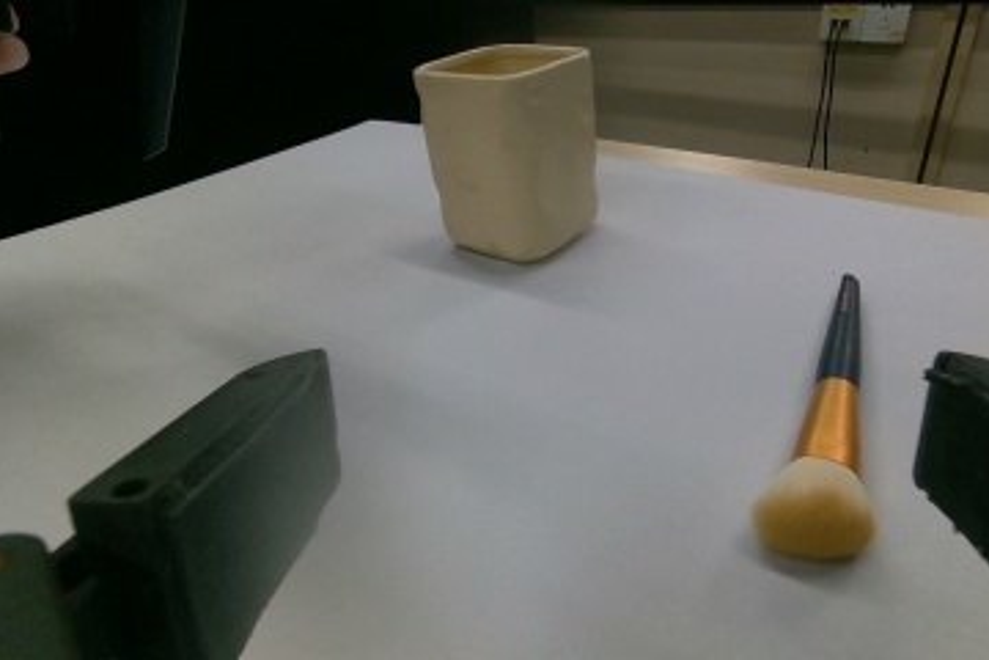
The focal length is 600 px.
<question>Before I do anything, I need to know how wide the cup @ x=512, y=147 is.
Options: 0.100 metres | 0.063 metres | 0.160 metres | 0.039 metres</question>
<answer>0.100 metres</answer>
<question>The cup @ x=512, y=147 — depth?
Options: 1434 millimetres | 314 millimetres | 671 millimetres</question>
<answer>314 millimetres</answer>
